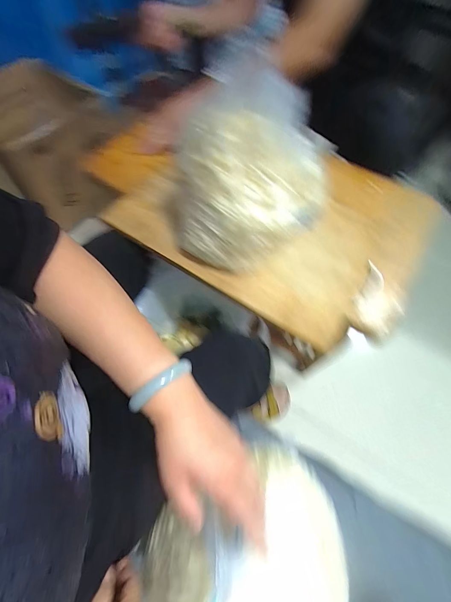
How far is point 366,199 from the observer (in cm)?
59.5

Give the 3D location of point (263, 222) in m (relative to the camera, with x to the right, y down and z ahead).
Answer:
(0.053, -0.107, 0.379)

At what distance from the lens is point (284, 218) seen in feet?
1.242

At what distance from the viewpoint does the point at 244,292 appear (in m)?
0.471

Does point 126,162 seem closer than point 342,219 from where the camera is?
No

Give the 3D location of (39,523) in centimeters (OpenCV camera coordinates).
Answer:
(-10.3, 12.3, 15.3)

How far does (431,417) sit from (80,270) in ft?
3.998

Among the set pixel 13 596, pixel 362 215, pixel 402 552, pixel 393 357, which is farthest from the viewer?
pixel 393 357

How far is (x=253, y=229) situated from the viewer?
0.385m

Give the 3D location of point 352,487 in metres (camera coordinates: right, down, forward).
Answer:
(0.224, 0.329, 0.488)

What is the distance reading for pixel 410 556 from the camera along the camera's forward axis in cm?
42.8

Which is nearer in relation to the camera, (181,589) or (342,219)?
(181,589)

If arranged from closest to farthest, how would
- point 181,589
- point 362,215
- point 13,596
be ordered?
1. point 13,596
2. point 181,589
3. point 362,215

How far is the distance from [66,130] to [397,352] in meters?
1.512

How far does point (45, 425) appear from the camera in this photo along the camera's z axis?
0.570 feet

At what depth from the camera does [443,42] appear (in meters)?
1.003

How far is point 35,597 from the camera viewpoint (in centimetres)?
13.9

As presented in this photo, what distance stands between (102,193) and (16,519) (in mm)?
1073

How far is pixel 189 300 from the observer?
2.762ft

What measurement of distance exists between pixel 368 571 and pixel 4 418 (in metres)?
0.511

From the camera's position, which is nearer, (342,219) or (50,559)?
(50,559)

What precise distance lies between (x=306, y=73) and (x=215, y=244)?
72.2 cm

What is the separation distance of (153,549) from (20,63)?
1.628 m
